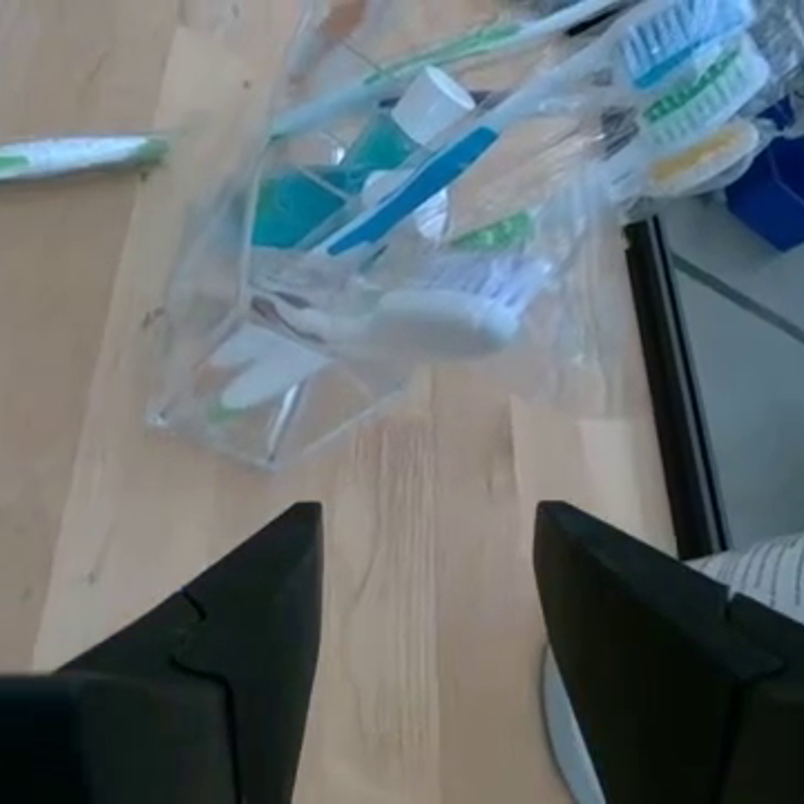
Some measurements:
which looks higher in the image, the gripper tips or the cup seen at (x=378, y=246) the cup seen at (x=378, y=246)
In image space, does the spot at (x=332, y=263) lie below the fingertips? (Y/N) N
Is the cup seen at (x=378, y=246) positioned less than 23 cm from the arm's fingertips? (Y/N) Y
